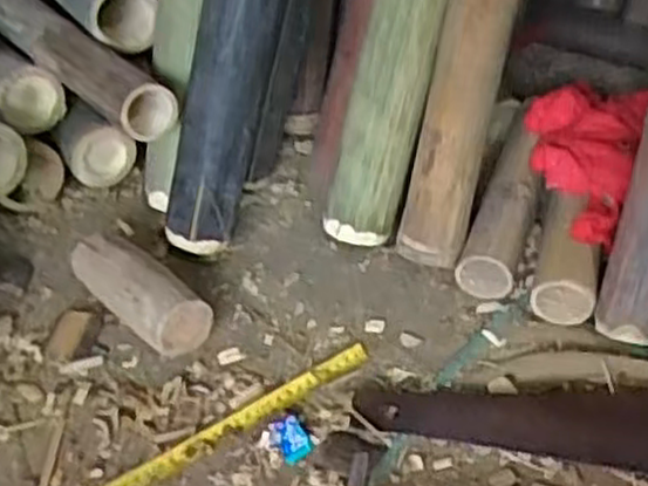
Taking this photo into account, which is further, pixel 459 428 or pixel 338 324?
pixel 338 324

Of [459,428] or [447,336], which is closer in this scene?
[459,428]

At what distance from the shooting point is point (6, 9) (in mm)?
1002

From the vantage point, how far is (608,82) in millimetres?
1081

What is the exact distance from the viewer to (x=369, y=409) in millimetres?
738

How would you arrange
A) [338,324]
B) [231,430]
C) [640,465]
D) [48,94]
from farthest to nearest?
[48,94]
[338,324]
[231,430]
[640,465]

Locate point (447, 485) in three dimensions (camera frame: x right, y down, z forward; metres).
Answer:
(0.094, 0.186, 0.685)

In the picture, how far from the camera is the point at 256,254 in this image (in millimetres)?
921

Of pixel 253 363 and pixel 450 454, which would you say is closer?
pixel 450 454

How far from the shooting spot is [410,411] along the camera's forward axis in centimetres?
73.3

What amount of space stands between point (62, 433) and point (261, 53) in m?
0.380

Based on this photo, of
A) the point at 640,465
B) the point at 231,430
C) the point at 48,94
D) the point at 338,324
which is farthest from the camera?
the point at 48,94

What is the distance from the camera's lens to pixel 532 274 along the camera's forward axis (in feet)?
2.780

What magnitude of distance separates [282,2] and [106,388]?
0.385 m

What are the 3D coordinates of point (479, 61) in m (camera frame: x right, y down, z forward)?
(0.140, -0.163, 0.805)

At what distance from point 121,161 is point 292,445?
1.372ft

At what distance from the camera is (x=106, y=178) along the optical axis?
3.340 feet

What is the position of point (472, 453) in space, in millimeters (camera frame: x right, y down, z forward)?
(116, 165, 698)

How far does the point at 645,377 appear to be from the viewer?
730mm

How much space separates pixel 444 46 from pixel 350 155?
13.6cm

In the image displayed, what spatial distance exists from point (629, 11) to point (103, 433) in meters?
0.785

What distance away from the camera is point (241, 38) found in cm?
83.2

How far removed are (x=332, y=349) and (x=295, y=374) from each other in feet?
0.151
